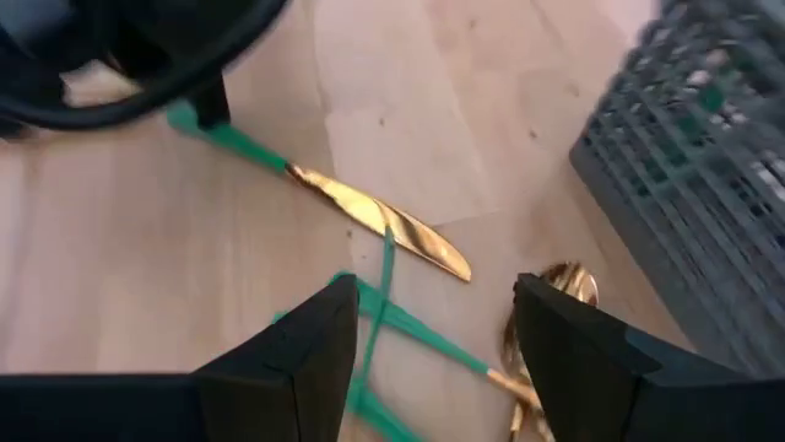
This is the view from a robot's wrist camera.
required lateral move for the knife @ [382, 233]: left
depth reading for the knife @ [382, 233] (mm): 233
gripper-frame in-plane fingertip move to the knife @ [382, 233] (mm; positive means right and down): (-18, 32)
